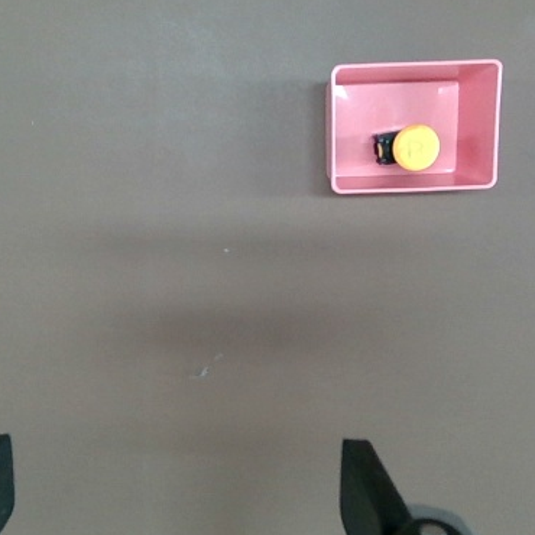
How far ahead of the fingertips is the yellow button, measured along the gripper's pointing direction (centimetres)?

31.9 centimetres

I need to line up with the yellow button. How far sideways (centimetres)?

right: 17.9 centimetres

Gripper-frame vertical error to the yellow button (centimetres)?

up: 11.0 centimetres

